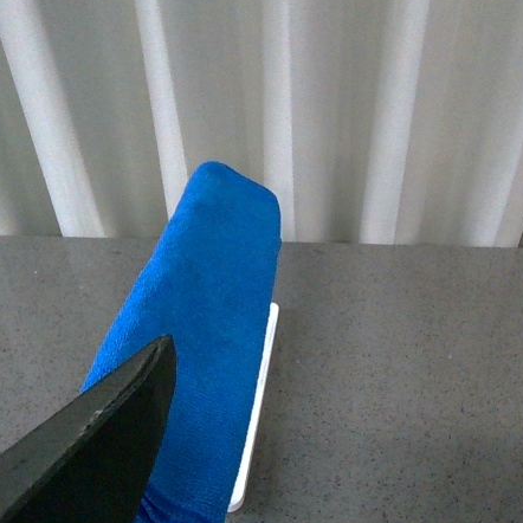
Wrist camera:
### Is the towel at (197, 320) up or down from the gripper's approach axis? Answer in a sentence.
In the gripper's frame, the vertical direction toward the towel at (197, 320) is down.

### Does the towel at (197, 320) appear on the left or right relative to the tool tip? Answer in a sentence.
The towel at (197, 320) is positioned to the gripper's left.

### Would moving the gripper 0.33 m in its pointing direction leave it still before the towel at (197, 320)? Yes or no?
no

